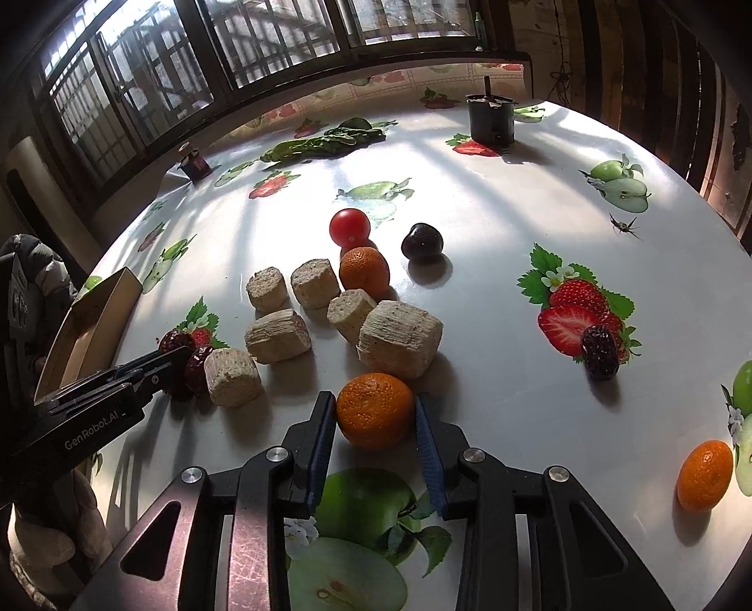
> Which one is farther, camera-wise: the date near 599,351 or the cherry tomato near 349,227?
the cherry tomato
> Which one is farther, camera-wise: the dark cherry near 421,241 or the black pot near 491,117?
the black pot
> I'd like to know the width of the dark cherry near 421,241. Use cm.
approximately 2.1 centimetres
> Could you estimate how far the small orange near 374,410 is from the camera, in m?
approximately 0.102 metres
